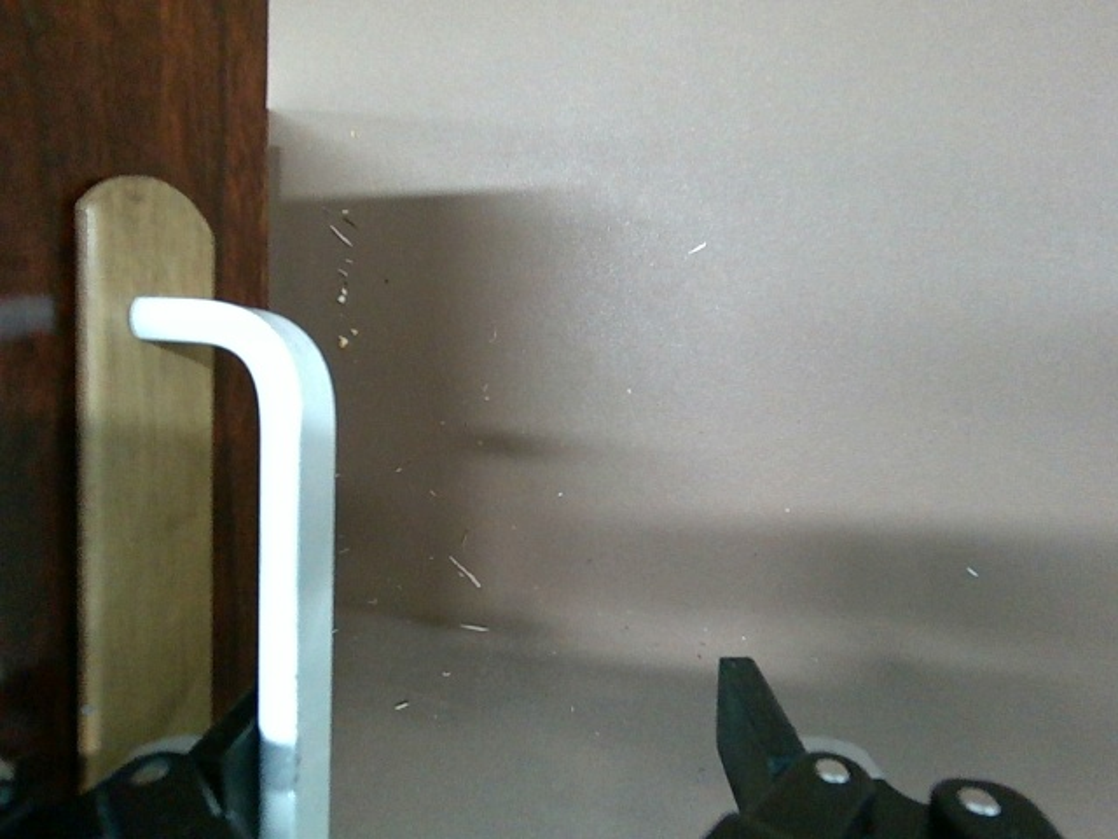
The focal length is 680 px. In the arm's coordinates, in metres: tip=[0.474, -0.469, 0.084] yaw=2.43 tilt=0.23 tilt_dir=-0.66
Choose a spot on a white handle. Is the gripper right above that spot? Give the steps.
White handle: at (285, 362)
Spot straight below the gripper: (594, 567)
Offset right in the image ~ -0.022 m
Offset up in the image ~ 0.079 m
Image right, in the arm's axes = (cos(yaw), sin(yaw)) = (cos(2.43), sin(2.43)) = (-0.757, 0.653)
Image up, in the arm's axes = (-sin(yaw), cos(yaw)) = (-0.653, -0.757)
Move = offset right * image right + offset up * image up = -0.022 * (-0.757, 0.653) + 0.079 * (-0.653, -0.757) = (-0.035, -0.074) m
Goal = tip + move = (0.474, -0.469) + (-0.035, -0.074) = (0.439, -0.543) m
Distance to move = sqrt((-0.035)**2 + (-0.074)**2) = 0.082 m
Lined up (within 0.02 m)? 0.082 >= 0.02, so no
